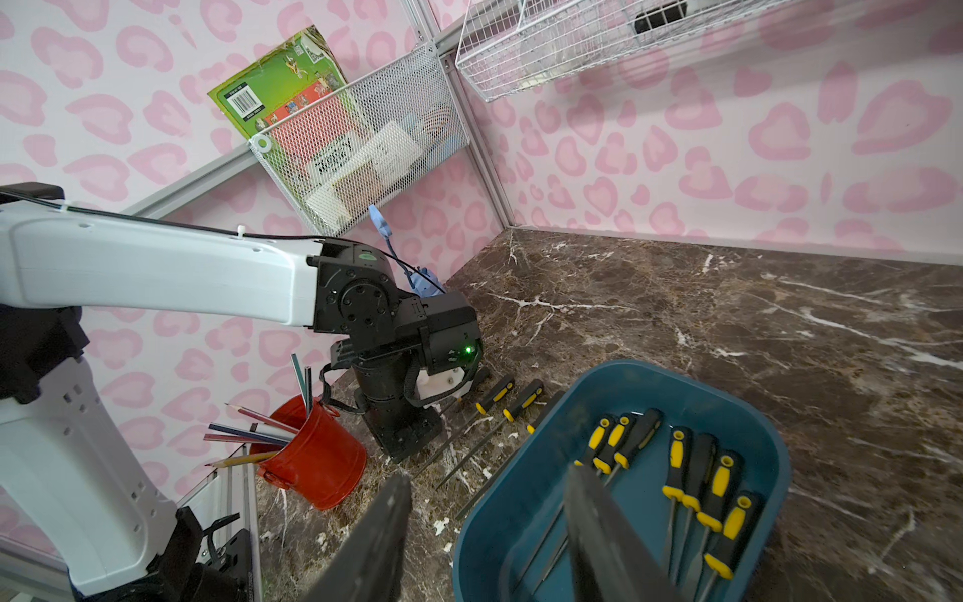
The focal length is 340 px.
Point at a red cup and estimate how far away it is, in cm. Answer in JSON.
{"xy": [319, 465], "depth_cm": 42.6}
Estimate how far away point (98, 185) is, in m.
0.489
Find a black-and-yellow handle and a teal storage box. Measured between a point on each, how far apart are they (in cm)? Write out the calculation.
Black-and-yellow handle: at (724, 555), depth ≈ 24.0 cm
Teal storage box: at (627, 385), depth ≈ 34.4 cm
Gap across the image ≈ 9.2 cm
Depth gap = 34.4 - 24.0 = 10.4 cm
Distance = √(gap across the image² + depth gap²) = √(9.2² + 10.4²) = 13.9 cm
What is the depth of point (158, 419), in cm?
58.3
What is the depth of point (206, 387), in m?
0.614
